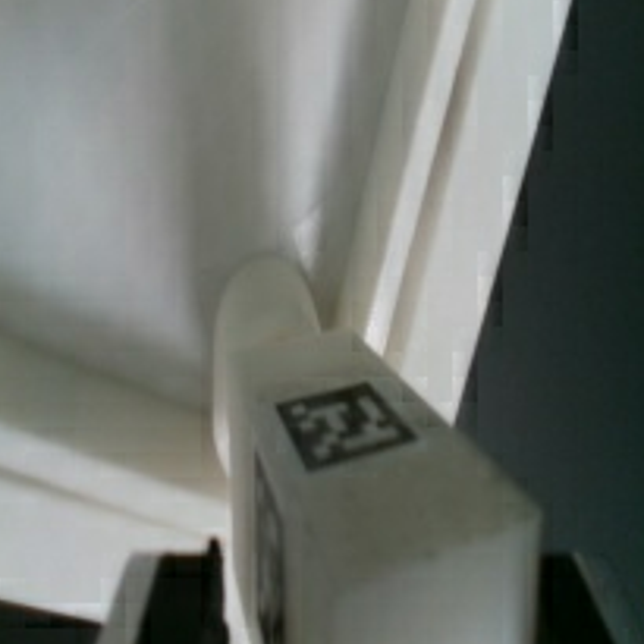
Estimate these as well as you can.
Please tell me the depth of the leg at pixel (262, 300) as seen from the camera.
14.0 cm or so.
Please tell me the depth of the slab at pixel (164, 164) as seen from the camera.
13.7 cm or so.
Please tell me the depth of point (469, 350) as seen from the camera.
14.1 cm or so.
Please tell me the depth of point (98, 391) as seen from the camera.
14.1 cm or so.
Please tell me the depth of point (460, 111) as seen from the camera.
12.4 cm or so.
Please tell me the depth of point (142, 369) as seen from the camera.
14.8 cm or so.
